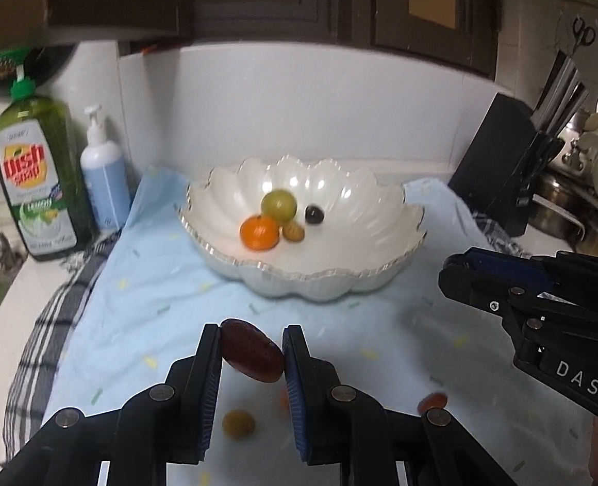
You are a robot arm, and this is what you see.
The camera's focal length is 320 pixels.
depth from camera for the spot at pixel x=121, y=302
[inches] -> About 11 inches.
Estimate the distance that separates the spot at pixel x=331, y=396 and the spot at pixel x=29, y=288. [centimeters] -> About 41 centimeters.
